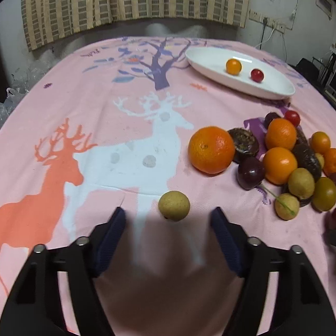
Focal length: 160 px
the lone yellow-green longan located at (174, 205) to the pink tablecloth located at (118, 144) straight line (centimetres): 9.3
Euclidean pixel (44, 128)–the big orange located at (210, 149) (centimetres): 22.7
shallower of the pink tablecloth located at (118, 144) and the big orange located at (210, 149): big orange
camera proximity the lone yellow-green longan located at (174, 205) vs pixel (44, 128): lone yellow-green longan located at (174, 205)
